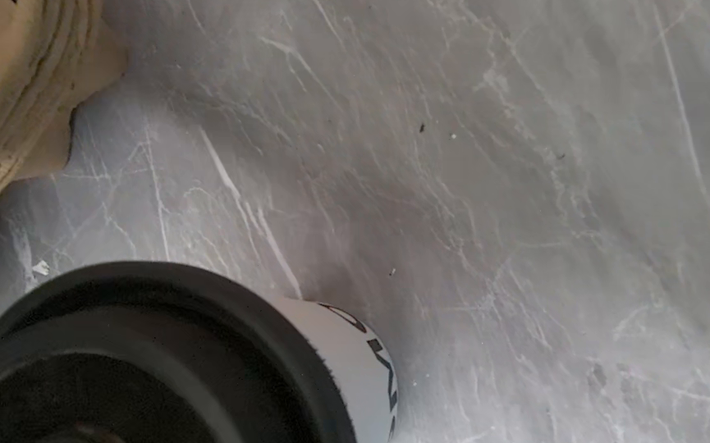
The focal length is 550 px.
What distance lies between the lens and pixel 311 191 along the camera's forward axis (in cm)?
22.3

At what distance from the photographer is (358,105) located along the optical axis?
0.22m

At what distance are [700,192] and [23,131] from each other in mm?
228

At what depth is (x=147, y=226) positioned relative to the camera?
0.24 metres

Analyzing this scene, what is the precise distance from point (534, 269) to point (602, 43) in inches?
3.09

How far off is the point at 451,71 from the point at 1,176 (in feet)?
0.52

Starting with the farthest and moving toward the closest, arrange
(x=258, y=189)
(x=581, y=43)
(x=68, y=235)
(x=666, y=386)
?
(x=68, y=235)
(x=258, y=189)
(x=581, y=43)
(x=666, y=386)

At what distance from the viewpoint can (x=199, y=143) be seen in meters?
0.24

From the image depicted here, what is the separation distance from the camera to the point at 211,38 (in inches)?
9.46

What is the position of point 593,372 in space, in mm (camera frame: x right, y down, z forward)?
(86, 51, 185)

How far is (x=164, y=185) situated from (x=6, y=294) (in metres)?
0.09

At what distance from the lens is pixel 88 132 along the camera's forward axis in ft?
0.83

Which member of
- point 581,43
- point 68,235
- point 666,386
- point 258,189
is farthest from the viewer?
point 68,235

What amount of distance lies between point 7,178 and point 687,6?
23.9 centimetres

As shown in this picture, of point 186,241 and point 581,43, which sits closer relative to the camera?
point 581,43

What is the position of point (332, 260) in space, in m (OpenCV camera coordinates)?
(-0.007, 0.015, 0.218)

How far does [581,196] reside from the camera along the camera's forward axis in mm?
192

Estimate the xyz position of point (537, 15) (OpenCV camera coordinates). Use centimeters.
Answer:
(6.7, -6.9, 20.3)

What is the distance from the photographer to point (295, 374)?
0.330ft

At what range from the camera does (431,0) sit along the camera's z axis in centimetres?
21.5

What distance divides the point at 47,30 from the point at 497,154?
0.15 meters

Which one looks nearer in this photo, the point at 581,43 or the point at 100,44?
the point at 581,43

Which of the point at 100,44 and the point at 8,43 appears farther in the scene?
the point at 100,44
